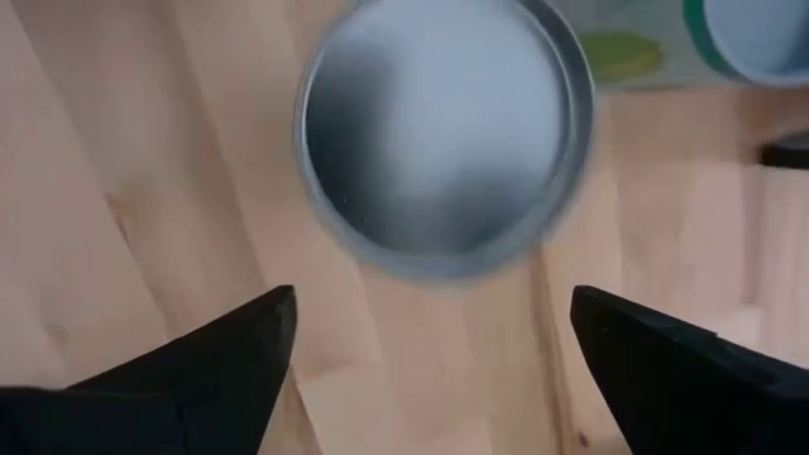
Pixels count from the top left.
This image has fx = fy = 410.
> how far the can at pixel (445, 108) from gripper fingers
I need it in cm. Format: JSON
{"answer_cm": 5.2}
